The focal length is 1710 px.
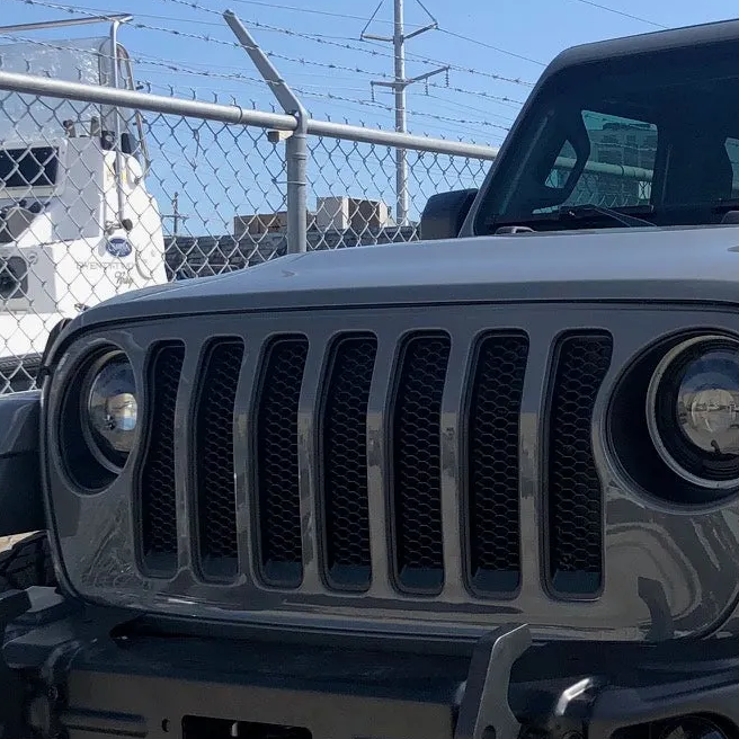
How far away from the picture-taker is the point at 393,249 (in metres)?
3.06

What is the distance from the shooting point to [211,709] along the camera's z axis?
8.15 ft

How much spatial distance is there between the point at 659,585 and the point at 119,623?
36.7 inches

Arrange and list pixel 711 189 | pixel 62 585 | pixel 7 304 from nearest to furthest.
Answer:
pixel 62 585 → pixel 711 189 → pixel 7 304

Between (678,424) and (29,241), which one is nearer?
(678,424)

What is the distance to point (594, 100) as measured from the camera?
4.12 metres

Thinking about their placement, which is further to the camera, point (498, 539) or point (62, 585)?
point (62, 585)

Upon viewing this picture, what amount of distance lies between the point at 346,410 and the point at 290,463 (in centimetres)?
14

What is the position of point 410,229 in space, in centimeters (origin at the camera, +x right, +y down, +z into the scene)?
(17, -55, 681)

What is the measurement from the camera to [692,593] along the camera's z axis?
2.28 metres

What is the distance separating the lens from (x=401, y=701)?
89.6 inches

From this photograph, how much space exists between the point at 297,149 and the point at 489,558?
11.5 ft

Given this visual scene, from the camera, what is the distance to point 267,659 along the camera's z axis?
8.34ft

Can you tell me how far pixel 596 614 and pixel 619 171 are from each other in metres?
1.77

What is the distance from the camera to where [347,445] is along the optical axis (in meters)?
2.60

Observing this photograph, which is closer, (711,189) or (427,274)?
(427,274)

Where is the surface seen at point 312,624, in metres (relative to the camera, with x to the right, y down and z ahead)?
(-0.09, 0.39, 2.60)

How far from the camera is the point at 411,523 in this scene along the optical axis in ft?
8.32

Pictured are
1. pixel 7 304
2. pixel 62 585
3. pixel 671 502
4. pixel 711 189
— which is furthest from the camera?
pixel 7 304

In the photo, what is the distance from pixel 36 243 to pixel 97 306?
599 cm

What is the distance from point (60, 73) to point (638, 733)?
770 cm

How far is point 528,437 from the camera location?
238cm

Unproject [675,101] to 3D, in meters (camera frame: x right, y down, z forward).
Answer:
(0.70, -0.61, 3.92)
